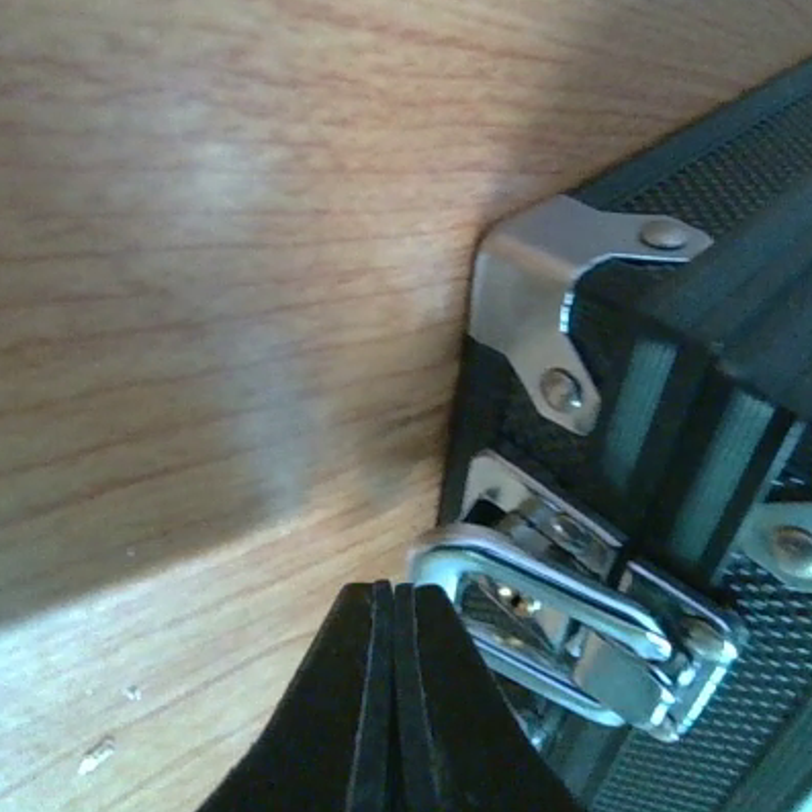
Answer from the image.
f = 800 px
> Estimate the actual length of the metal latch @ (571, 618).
0.038 m
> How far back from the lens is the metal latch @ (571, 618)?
0.104 m
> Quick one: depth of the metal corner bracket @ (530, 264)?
0.096 m
